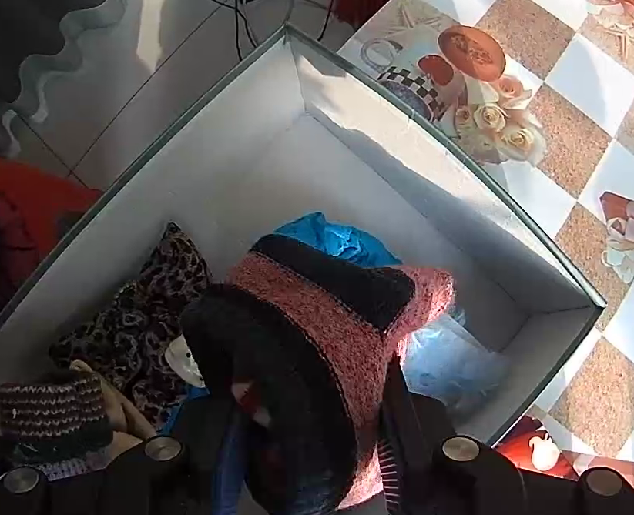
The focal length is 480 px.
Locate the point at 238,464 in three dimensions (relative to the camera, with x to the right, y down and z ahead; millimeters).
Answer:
(-16, 42, 89)

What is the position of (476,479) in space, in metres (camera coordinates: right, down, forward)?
(0.027, 0.038, 0.072)

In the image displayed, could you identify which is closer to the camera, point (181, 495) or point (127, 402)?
point (181, 495)

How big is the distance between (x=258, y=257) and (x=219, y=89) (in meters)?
0.131

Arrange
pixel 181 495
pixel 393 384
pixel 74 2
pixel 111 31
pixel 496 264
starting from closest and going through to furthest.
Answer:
1. pixel 181 495
2. pixel 393 384
3. pixel 496 264
4. pixel 74 2
5. pixel 111 31

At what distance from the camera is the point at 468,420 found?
0.696ft

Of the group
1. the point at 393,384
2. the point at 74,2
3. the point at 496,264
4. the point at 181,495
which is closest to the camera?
the point at 181,495

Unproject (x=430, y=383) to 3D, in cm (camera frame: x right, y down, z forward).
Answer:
(5.3, 5.9, 21.3)

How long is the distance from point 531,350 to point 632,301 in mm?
111

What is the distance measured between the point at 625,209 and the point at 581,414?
0.469ft

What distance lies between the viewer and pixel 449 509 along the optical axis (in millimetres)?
72

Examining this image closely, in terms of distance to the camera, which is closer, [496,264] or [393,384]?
[393,384]

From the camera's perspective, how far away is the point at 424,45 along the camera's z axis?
312 millimetres

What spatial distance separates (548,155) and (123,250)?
0.276m

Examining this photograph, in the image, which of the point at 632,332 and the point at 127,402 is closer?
the point at 127,402

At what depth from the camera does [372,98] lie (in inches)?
8.55

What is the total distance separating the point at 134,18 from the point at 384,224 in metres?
1.023

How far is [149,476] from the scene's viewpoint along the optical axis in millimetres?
72

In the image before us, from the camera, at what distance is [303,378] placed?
9.4 centimetres

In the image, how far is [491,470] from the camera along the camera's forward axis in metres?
0.073

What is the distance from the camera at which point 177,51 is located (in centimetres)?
96.4

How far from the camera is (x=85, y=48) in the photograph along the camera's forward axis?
39.35 inches

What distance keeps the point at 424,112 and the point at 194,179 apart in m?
0.157
